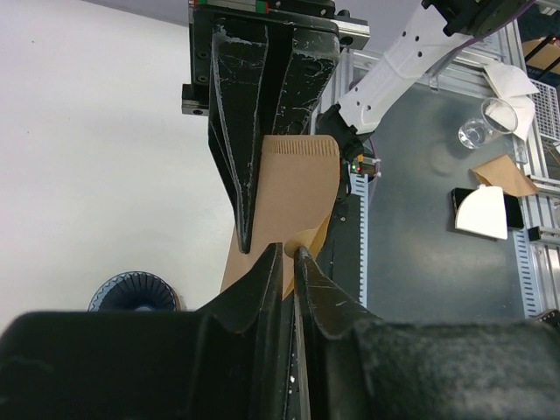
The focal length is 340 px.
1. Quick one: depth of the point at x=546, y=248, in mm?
Maybe 742 millimeters.
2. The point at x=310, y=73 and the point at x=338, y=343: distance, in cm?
Estimated: 12.8 centimeters.
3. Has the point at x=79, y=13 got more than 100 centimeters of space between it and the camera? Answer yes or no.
No
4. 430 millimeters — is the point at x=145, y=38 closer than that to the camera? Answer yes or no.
No
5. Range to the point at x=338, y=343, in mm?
44 millimeters or so.
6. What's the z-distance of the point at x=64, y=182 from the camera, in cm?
Roughly 57.1 centimeters from the viewpoint.
